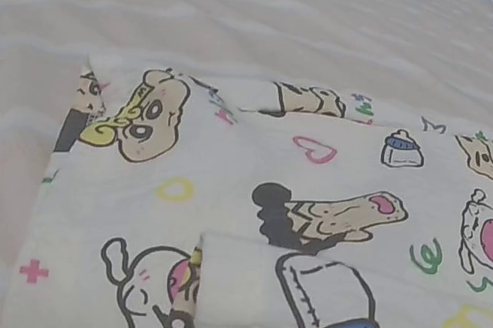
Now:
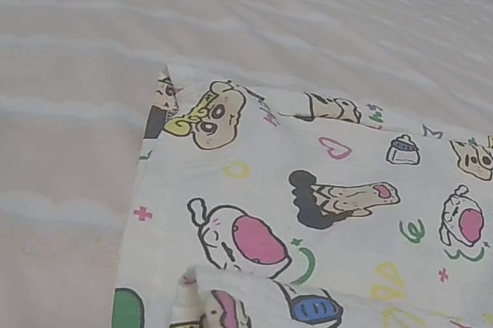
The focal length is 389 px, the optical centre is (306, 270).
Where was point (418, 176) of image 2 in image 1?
[424, 181]
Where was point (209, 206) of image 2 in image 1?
[133, 251]
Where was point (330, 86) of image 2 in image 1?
[303, 75]
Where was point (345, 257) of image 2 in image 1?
[341, 303]
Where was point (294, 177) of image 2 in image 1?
[260, 193]
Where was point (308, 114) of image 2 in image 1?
[277, 108]
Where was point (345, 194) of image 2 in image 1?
[332, 211]
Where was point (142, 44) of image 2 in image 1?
[70, 37]
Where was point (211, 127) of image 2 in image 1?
[144, 132]
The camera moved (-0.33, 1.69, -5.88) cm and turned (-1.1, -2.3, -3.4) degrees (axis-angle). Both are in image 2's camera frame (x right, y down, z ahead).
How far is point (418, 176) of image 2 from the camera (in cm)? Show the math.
Match in image 1: (424, 181)
Lens distortion: small
With the camera's turn undone = (424, 181) rotated by (1.1, 2.3, 3.4) degrees = (447, 180)
Shift in x = 447 - 418 = 29 px
Pixels from centre = 447 - 306 = 141 px
Depth = (focal length × move right - pixels from centre × move ahead) / shift = (389 × (-0.33) - 141 × (-5.88)) / 29 = (-128.37 - (-829.08)) / 29 = 700.71 / 29 = 24.2 cm
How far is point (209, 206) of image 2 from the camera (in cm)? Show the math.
Match in image 1: (133, 251)
Lens distortion: too large to triangulate
Estimated depth ≈ 17.4 cm
